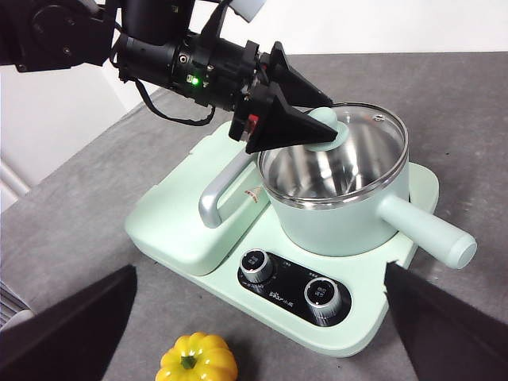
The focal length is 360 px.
Q: What's the left-right and up-down distance between where the gripper is pointing and the green stem?
A: left 72 millimetres, down 214 millimetres
Q: From the tips of the fingers, how far forward along the approach axis is the green stem?
A: 165 millimetres
